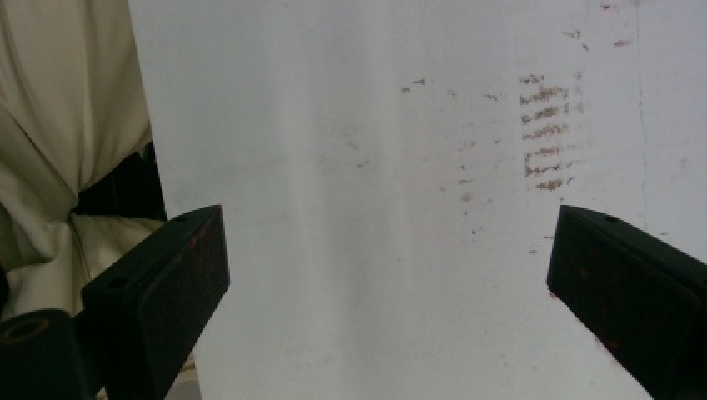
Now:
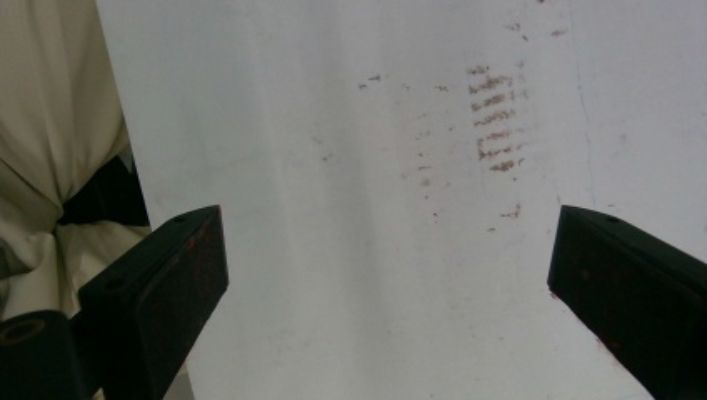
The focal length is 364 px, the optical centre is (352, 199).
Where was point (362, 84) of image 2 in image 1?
[405, 87]
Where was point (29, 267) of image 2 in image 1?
[45, 257]
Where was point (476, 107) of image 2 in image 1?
[526, 119]
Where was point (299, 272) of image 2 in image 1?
[324, 285]
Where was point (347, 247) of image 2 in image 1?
[377, 262]
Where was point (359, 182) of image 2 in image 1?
[394, 193]
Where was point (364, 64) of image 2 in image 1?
[408, 66]
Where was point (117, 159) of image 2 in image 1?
[137, 153]
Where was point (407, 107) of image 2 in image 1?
[452, 115]
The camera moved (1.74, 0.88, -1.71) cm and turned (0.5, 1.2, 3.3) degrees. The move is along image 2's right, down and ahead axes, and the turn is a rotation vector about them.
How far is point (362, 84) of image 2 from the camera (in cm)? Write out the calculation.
Match in image 1: (405, 87)
Lens distortion: small
Corrected for the turn = (405, 87) rotated by (-0.5, -1.2, -3.3) degrees = (391, 88)
Shift in x = 391 - 362 = 29 px
Pixels from centre = 391 - 352 = 39 px
Depth = (focal length * move right - pixels from centre * move ahead) / shift = (364 * 1.74 - 39 * (-1.71)) / 29 = (633.36 - (-66.69)) / 29 = 700.05 / 29 = 24.1 cm
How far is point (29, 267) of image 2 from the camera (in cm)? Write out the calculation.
Match in image 1: (45, 257)
Lens distortion: small
Corrected for the turn = (45, 257) rotated by (-0.5, -1.2, -3.3) degrees = (35, 280)
Shift in y = 280 - 267 = 13 px
Pixels from centre = 280 - 199 = 81 px
Depth = (focal length * move down - pixels from centre * move ahead) / shift = (364 * 0.88 - 81 * (-1.71)) / 13 = (320.32 - (-138.51)) / 13 = 458.83 / 13 = 35.3 cm
